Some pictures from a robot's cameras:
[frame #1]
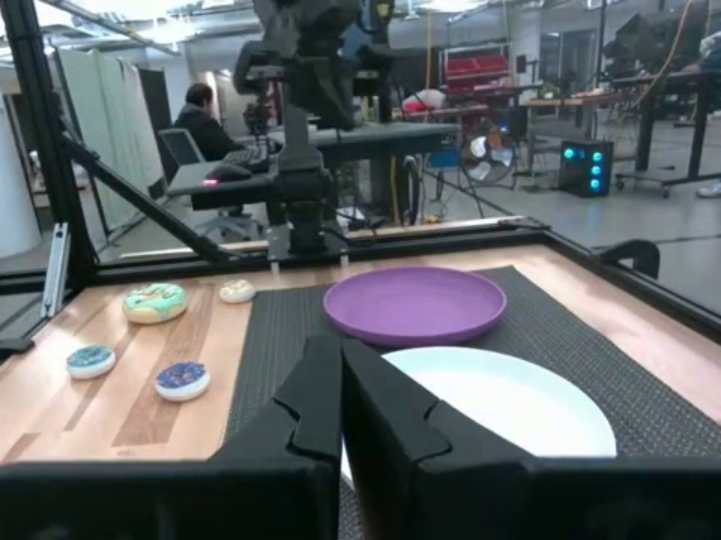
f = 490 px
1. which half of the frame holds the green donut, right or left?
left
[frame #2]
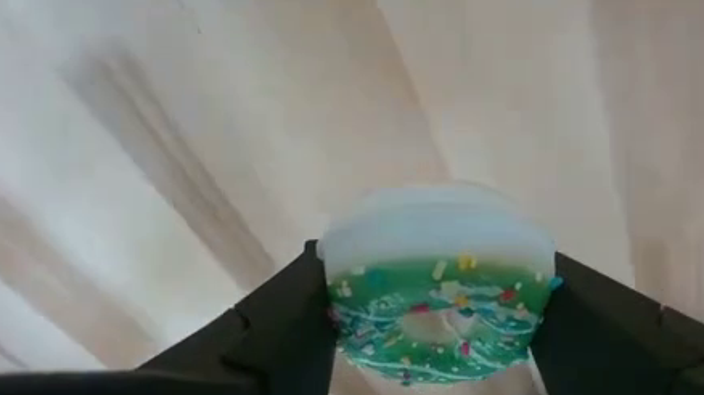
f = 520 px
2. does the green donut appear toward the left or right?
right
